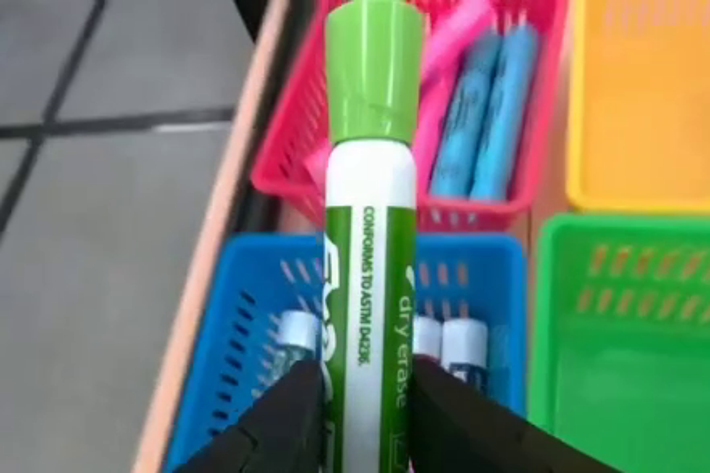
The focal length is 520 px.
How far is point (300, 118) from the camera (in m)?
0.252
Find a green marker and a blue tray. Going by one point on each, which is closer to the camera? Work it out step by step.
Green marker: pixel (374, 26), depth: about 8.8 cm
Blue tray: pixel (470, 266), depth: about 18.7 cm
Depths: 8.8 < 18.7
Closer: green marker
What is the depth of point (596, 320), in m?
0.206
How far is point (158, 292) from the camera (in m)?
1.277
